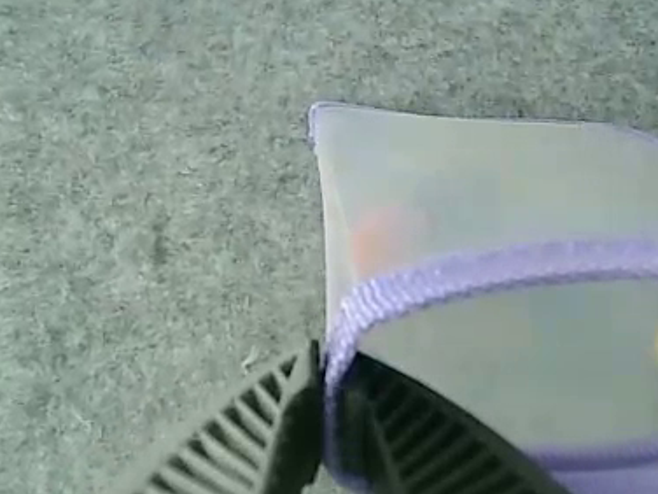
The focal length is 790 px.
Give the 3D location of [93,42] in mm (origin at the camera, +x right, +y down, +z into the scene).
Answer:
(-100, -87, 344)

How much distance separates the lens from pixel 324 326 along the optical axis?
0.29 m

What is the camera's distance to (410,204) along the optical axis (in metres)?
0.28

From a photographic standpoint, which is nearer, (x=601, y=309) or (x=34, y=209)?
(x=601, y=309)

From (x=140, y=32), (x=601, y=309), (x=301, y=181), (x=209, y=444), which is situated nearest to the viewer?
(x=209, y=444)

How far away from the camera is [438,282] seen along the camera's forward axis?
0.12 metres

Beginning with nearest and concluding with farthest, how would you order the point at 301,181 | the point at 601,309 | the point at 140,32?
the point at 601,309 < the point at 301,181 < the point at 140,32

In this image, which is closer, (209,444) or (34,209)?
(209,444)

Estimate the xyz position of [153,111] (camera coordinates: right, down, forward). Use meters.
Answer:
(-0.072, -0.056, 0.332)

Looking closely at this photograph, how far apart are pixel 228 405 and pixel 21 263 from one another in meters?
0.22

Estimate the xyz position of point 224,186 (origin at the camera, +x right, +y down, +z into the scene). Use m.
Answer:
(-0.041, -0.024, 0.318)

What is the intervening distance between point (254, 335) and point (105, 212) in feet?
0.26

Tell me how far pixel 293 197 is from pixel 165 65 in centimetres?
8.2

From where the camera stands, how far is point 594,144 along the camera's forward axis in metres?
0.31

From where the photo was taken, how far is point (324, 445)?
125 millimetres

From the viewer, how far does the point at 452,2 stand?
33.9 cm

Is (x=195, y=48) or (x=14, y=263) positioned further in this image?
(x=195, y=48)

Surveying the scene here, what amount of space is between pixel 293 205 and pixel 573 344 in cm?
11.9

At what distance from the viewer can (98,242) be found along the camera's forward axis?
31.4 centimetres

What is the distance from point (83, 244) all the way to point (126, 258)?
0.02 metres

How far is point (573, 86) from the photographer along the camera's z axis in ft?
1.06

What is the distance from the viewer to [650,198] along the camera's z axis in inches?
10.87

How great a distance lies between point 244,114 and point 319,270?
0.246ft
